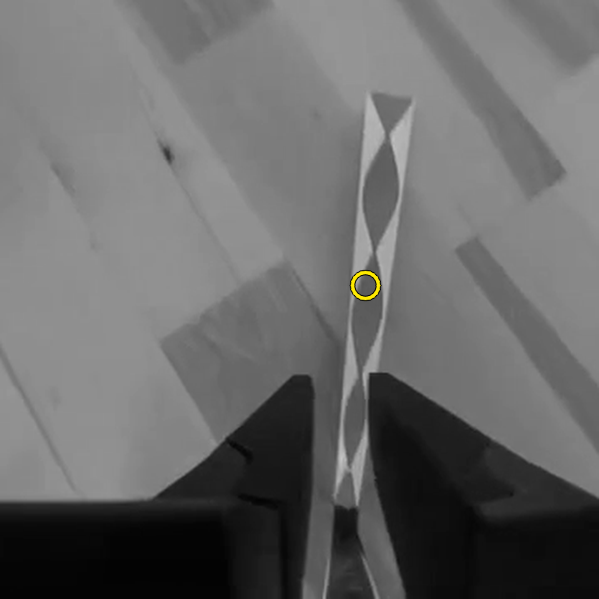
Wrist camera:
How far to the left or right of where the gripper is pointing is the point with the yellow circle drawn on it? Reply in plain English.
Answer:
Roughly 1.1 cm to the right for the point with the yellow circle drawn on it.
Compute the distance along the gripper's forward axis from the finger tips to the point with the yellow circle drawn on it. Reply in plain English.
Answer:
Looks like 5.4 cm.
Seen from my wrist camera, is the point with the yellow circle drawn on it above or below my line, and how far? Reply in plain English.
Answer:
0.7 cm up.
